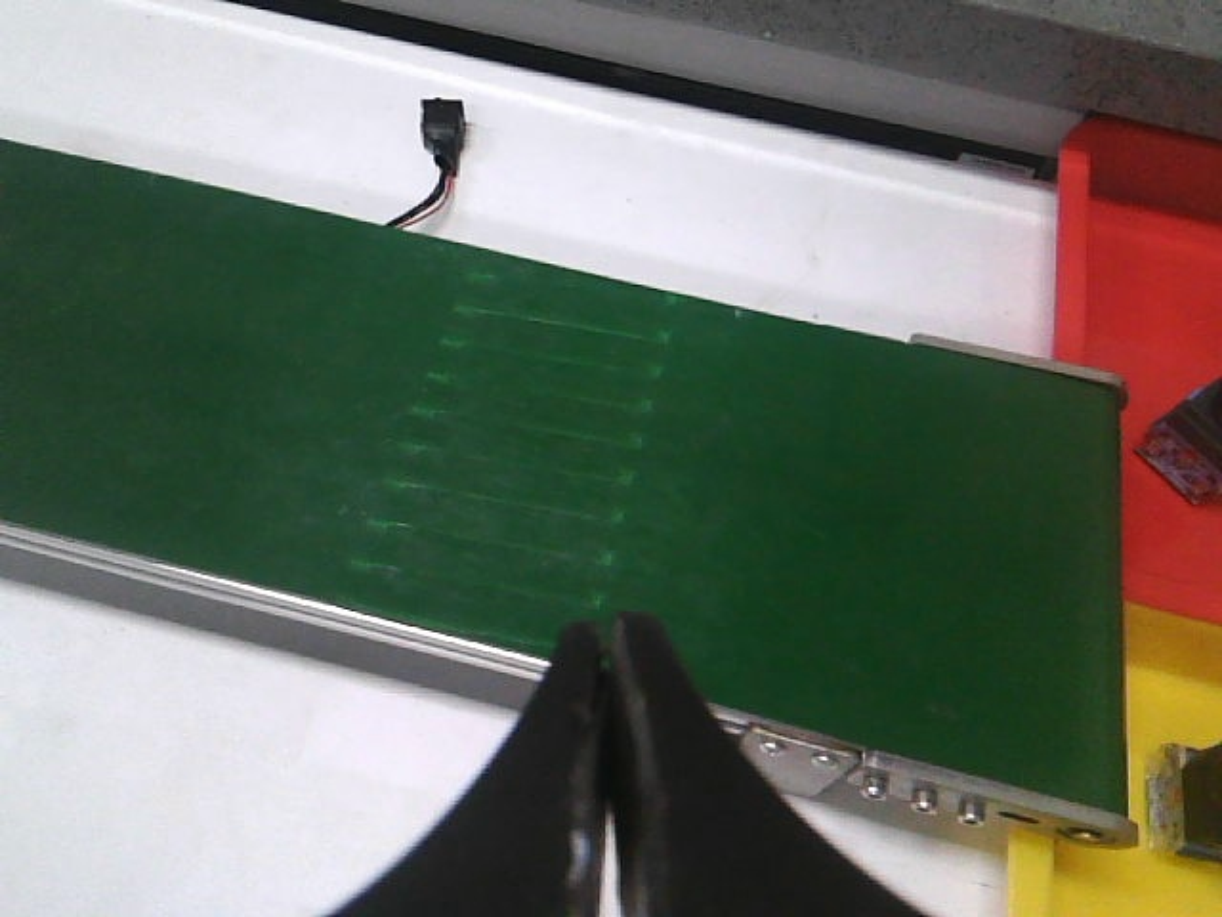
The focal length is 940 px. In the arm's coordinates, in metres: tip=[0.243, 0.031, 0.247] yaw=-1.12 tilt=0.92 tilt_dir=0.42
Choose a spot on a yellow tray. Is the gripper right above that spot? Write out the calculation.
Yellow tray: at (1058, 879)
Going straight down, the gripper lands at: (612, 879)
Offset right in the picture ≈ 0.152 m
Offset up in the picture ≈ 0.007 m
Picture right, in the arm's axes = (cos(yaw), sin(yaw)) = (cos(-1.12), sin(-1.12)) = (0.436, -0.900)
Picture up, in the arm's axes = (-sin(yaw), cos(yaw)) = (0.900, 0.436)
Move = offset right * picture right + offset up * picture up = 0.152 * (0.436, -0.900) + 0.007 * (0.900, 0.436) = (0.073, -0.134) m
Goal = tip + move = (0.243, 0.031) + (0.073, -0.134) = (0.316, -0.103) m
Length of the move = sqrt(0.073^2 + (-0.134)^2) = 0.153 m
Lined up (within 0.02 m)? 0.153 >= 0.02, so no
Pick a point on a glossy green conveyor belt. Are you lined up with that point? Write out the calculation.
Glossy green conveyor belt: at (451, 438)
Going straight down, the gripper lands at: (612, 879)
Offset right in the picture ≈ -0.052 m
Offset up in the picture ≈ 0.135 m
Picture right, in the arm's axes = (cos(yaw), sin(yaw)) = (cos(-1.12), sin(-1.12)) = (0.436, -0.900)
Picture up, in the arm's axes = (-sin(yaw), cos(yaw)) = (0.900, 0.436)
Move = offset right * picture right + offset up * picture up = -0.052 * (0.436, -0.900) + 0.135 * (0.900, 0.436) = (0.099, 0.106) m
Goal = tip + move = (0.243, 0.031) + (0.099, 0.106) = (0.342, 0.137) m
Length of the move = sqrt(0.099^2 + 0.106^2) = 0.145 m
Lined up (within 0.02 m)? 0.145 >= 0.02, so no
